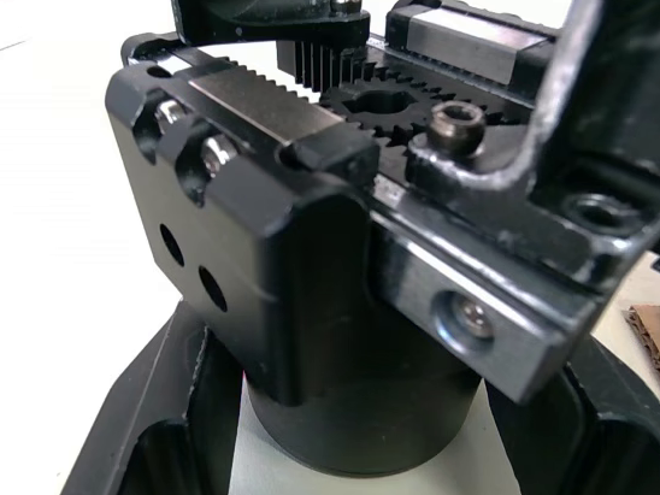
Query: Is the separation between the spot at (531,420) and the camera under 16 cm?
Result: Yep.
